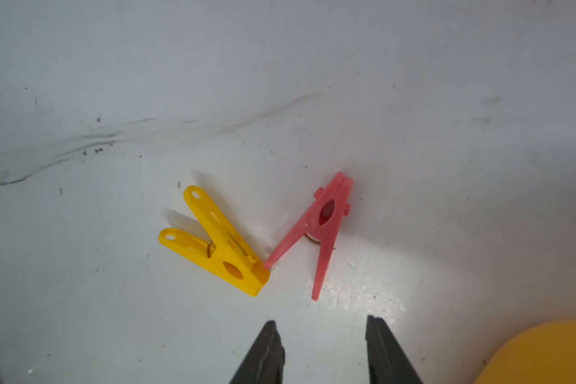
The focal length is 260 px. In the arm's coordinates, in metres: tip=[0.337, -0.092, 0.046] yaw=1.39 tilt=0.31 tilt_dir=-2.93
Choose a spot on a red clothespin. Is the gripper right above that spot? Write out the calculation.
Red clothespin: pixel (318, 224)
Where the gripper would land: (322, 282)
Gap right in the image ~ -0.001 m
Gap up in the image ~ 0.028 m
Image right, in the arm's axes = (cos(yaw), sin(yaw)) = (cos(1.39), sin(1.39)) = (0.180, 0.984)
Image up, in the arm's axes = (-sin(yaw), cos(yaw)) = (-0.984, 0.180)
Move = gap right * image right + gap up * image up = -0.001 * (0.180, 0.984) + 0.028 * (-0.984, 0.180) = (-0.028, 0.004) m
Target = tip + move = (0.337, -0.092) + (-0.028, 0.004) = (0.309, -0.088) m
Distance to move = sqrt((-0.028)**2 + 0.004**2) = 0.028 m
Lined up (within 0.02 m)? 0.028 >= 0.02, so no
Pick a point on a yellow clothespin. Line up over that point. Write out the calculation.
Yellow clothespin: pixel (227, 256)
Where the gripper would land: (322, 282)
Gap right in the image ~ -0.044 m
Gap up in the image ~ 0.011 m
Image right, in the arm's axes = (cos(yaw), sin(yaw)) = (cos(1.39), sin(1.39)) = (0.180, 0.984)
Image up, in the arm's axes = (-sin(yaw), cos(yaw)) = (-0.984, 0.180)
Move = gap right * image right + gap up * image up = -0.044 * (0.180, 0.984) + 0.011 * (-0.984, 0.180) = (-0.019, -0.041) m
Target = tip + move = (0.337, -0.092) + (-0.019, -0.041) = (0.318, -0.133) m
Distance to move = sqrt((-0.019)**2 + (-0.041)**2) = 0.045 m
Lined up before the move (within 0.02 m)? 0.045 >= 0.02, so no
